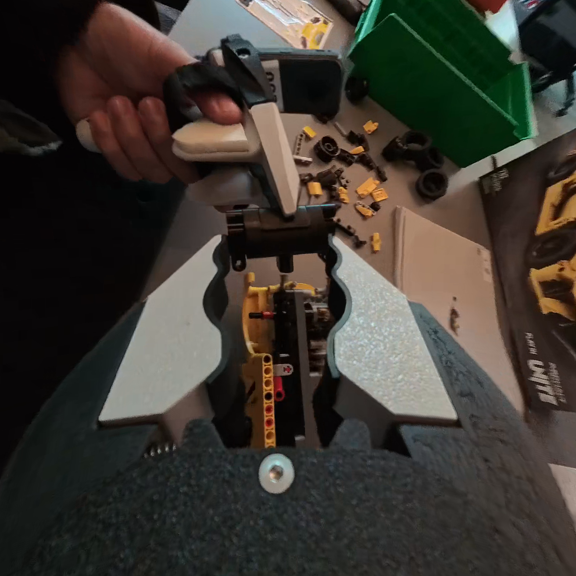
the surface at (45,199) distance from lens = 21.1 cm
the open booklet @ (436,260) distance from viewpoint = 42.3 cm
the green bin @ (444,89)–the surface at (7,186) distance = 51.8 cm
